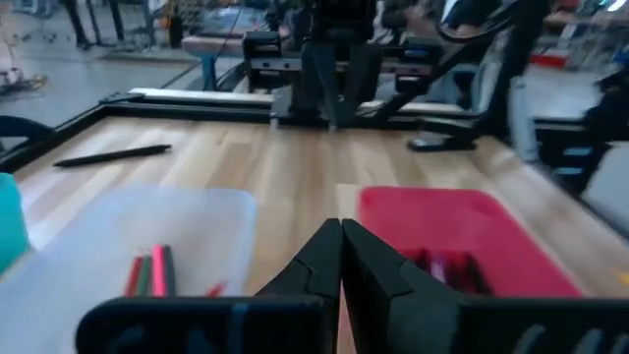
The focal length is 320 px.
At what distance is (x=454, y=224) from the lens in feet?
1.01

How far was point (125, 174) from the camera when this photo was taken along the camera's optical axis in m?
0.42

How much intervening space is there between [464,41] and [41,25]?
619.0 centimetres

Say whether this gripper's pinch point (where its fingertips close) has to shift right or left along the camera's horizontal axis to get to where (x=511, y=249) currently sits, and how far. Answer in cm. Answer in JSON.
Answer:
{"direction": "right", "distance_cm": 15.4}

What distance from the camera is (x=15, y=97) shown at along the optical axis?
9.641 feet

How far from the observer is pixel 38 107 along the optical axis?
274.8cm

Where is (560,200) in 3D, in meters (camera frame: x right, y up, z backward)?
(0.330, -0.028, -0.426)

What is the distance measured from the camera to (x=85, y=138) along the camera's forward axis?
1.653 feet

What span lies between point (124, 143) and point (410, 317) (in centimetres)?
55.6

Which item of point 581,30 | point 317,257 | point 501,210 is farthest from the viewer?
point 581,30

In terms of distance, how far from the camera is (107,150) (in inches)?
18.60

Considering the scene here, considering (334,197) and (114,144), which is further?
(114,144)

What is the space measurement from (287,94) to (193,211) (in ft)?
1.38

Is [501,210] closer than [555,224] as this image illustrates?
Yes

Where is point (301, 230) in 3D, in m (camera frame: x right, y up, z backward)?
(-0.017, -0.054, -0.340)

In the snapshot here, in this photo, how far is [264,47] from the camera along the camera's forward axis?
11.88 inches

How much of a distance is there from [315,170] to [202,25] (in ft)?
5.26

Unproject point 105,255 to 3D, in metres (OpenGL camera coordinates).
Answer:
(-0.179, -0.064, -0.267)

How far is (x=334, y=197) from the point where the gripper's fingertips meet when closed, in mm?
291

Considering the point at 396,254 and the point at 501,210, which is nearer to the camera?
the point at 396,254

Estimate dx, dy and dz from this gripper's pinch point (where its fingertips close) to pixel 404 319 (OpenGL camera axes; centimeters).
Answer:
(0.4, -0.4, 5.7)

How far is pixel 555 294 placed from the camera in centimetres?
21.7

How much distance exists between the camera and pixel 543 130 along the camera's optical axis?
602mm

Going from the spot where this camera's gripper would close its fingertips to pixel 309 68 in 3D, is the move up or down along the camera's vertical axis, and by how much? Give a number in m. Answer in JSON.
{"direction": "up", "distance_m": 0.120}

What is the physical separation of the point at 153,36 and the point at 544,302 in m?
5.82

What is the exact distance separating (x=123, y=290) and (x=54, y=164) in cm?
27.6

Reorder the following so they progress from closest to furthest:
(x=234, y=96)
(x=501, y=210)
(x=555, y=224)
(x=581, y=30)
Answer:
(x=501, y=210), (x=555, y=224), (x=234, y=96), (x=581, y=30)
